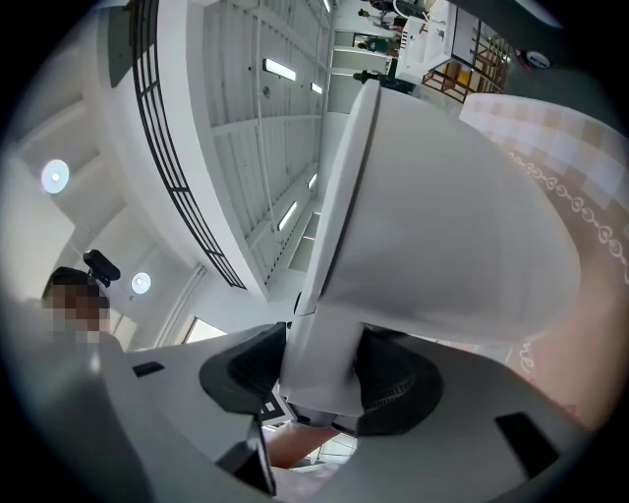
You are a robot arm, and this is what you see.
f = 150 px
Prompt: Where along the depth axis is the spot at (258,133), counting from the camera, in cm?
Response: 210.6

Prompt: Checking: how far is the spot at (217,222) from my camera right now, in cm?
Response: 188.6

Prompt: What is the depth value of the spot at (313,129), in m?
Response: 4.387

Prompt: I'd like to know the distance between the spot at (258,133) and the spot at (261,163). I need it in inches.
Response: 22.1

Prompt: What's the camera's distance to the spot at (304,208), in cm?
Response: 584.5

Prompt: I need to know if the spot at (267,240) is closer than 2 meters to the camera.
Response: no

